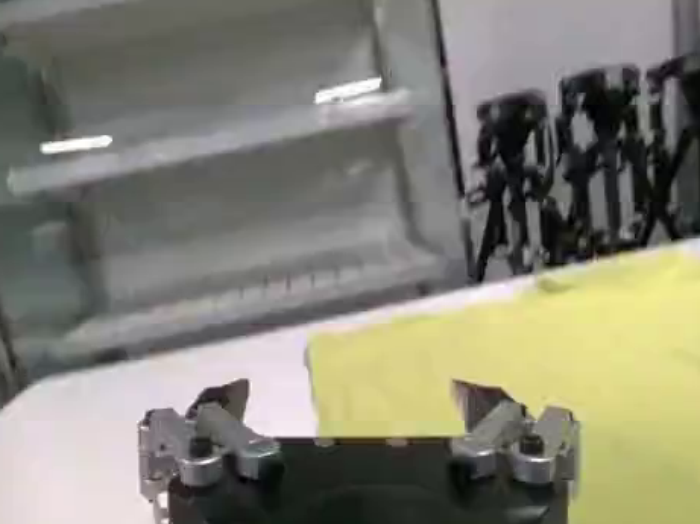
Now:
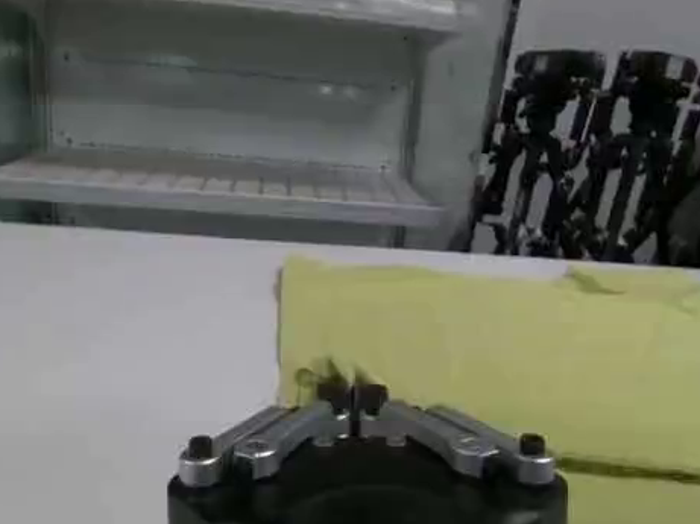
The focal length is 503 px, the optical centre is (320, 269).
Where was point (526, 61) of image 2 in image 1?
[485, 109]
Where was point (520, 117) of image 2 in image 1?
[495, 157]
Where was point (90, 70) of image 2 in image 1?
[128, 229]
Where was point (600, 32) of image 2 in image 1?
[546, 63]
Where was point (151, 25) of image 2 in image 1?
[167, 179]
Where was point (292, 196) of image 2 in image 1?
[316, 285]
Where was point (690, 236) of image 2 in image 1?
[692, 211]
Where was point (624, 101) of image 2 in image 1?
[580, 116]
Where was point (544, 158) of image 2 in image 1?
[527, 186]
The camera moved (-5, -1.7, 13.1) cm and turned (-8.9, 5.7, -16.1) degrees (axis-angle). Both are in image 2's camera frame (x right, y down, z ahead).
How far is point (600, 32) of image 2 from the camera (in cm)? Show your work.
In image 1: (546, 63)
Lens distortion: small
With the camera's turn undone = (546, 63) rotated by (8.9, -5.7, 16.1) degrees = (561, 46)
Disparity in x = 561 - 600 = -39 px
Pixels from centre = 561 - 320 = 241 px
Depth = (focal length · move right - pixels from centre · move ahead) / disparity = (503 · (-5) - 241 · 13.1) / (-39) = (-2515 - 3157.1) / (-39) = -5672.1 / (-39) = 145.4 cm
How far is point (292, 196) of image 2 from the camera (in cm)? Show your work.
In image 1: (316, 285)
Lens distortion: small
With the camera's turn undone = (316, 285) rotated by (8.9, -5.7, 16.1) degrees = (273, 199)
Disparity in x = 273 - 292 = -19 px
Pixels from centre = 273 - 320 = -47 px
Depth = (focal length · move right - pixels from centre · move ahead) / disparity = (503 · (-5) - (-47) · 13.1) / (-19) = (-2515 - (-615.7)) / (-19) = -1899.3 / (-19) = 100.0 cm
